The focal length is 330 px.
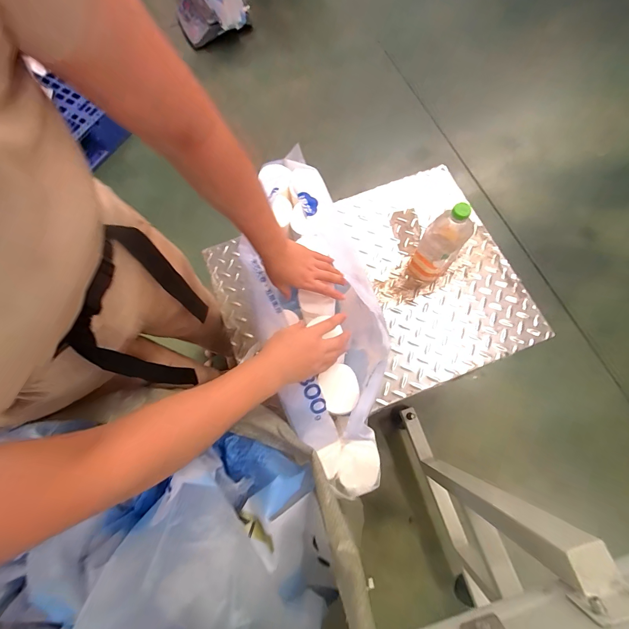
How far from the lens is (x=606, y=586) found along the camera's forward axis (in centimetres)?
30.5

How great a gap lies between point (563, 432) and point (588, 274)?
61.7 centimetres

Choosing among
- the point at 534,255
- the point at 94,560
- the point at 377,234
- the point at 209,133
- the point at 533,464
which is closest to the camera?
the point at 209,133

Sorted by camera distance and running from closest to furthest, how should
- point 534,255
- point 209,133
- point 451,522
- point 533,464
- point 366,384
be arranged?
point 209,133 → point 366,384 → point 451,522 → point 533,464 → point 534,255

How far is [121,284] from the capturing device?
14.36 inches

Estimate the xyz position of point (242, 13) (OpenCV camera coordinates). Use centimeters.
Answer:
(-33.3, -138.8, 150.6)

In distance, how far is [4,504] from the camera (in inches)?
7.98

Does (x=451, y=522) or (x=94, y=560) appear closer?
(x=94, y=560)

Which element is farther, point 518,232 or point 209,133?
point 518,232

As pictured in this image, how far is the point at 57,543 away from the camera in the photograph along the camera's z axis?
370 mm

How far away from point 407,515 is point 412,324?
68.6 centimetres

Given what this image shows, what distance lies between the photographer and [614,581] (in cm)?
30.6

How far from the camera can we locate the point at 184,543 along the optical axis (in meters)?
0.30

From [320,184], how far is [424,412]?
0.85m

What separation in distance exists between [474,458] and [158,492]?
1.05 m

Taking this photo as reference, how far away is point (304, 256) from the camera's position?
540 millimetres

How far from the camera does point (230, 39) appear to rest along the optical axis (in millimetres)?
1923

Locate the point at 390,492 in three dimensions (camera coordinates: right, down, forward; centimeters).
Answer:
(24.4, 57.1, 104.6)

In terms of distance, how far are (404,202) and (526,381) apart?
80.7cm

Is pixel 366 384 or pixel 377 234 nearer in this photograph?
pixel 366 384

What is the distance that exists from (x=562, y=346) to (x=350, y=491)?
43.16 inches

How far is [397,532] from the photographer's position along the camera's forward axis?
101.1 cm

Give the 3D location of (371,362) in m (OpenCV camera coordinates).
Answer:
(0.110, 0.093, 0.635)
